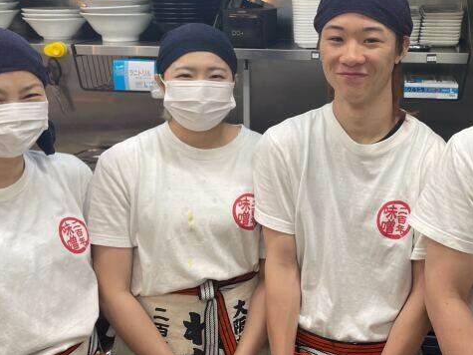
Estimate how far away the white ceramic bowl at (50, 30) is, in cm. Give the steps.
Opposite edges: (23, 20), (84, 19)
Real size: about 25.4 cm
Size in the image = sqrt((84 - 23)^2 + (20 - 19)^2) = 61 px
Focal length: about 570 px
Distance = focal length * real size / size in the image = 570 * 25.4 / 61 = 237.3 cm
